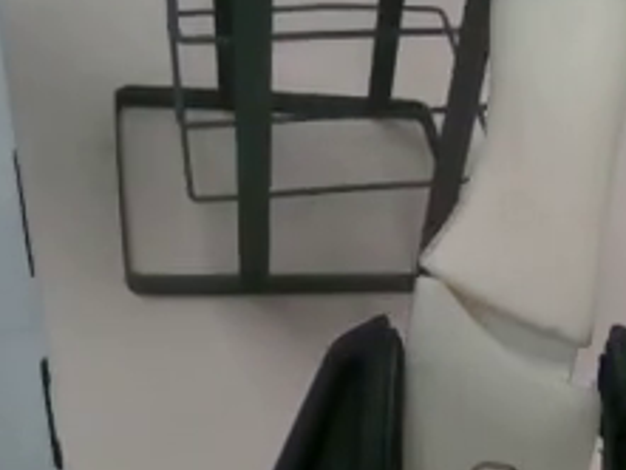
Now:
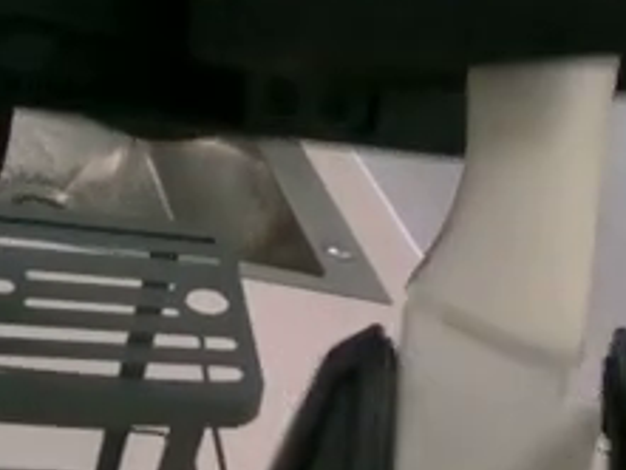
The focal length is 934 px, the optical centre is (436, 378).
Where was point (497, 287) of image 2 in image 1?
moved
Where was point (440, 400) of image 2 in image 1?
moved
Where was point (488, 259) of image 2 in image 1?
moved
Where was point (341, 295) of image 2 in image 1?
out of view
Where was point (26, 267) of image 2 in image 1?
out of view
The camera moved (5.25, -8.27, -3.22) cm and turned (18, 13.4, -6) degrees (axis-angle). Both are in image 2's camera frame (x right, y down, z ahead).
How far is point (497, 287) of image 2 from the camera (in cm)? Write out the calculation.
Same point in image 1: it moved, so can't triangulate
Depth: about 11.3 cm
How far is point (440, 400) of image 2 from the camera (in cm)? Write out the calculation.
Same point in image 1: it moved, so can't triangulate
Depth: about 11.6 cm
